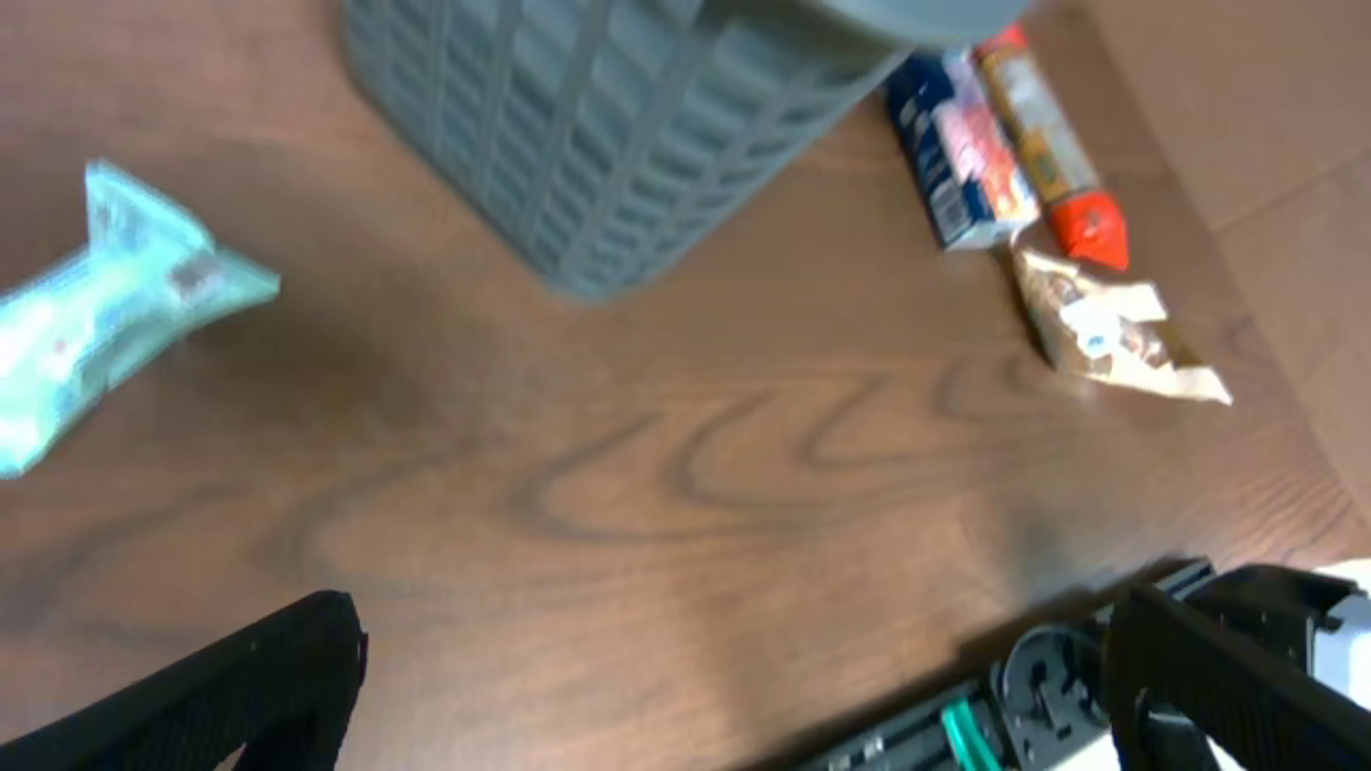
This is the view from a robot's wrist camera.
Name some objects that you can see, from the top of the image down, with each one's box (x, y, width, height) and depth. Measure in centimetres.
1. gray plastic basket: [345, 0, 681, 300]; 27.9 cm
2. orange capped tube: [977, 26, 152, 244]; 67.3 cm
3. light teal plastic packet: [0, 161, 278, 317]; 29.2 cm
4. gold snack wrapper: [1013, 244, 219, 161]; 57.1 cm

